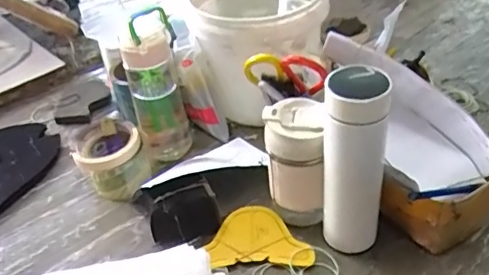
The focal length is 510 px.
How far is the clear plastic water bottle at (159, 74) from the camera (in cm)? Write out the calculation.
Endpoints: (142, 10), (168, 161)
Real span: about 22.6 cm
Span in pixels = sqrt((168 - 142)^2 + (161 - 10)^2) = 153 px
Distance from the camera = focal length * real span / span in pixels = 510 * 22.6 / 153 = 75.3 cm
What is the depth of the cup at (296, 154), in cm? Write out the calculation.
Endpoints: (292, 97), (292, 225)
Real span: about 15.8 cm
Span in pixels = 225 - 97 = 128 px
Distance from the camera = focal length * real span / span in pixels = 510 * 15.8 / 128 = 63.0 cm
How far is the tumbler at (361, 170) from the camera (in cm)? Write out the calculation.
Endpoints: (359, 64), (352, 253)
Real span: about 21.0 cm
Span in pixels = sqrt((359 - 352)^2 + (253 - 64)^2) = 189 px
Distance from the camera = focal length * real span / span in pixels = 510 * 21.0 / 189 = 56.7 cm
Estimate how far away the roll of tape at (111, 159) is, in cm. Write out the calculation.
Endpoints: (111, 118), (111, 200)
Real span: about 11.8 cm
Span in pixels = 200 - 118 = 82 px
Distance from the camera = focal length * real span / span in pixels = 510 * 11.8 / 82 = 73.4 cm
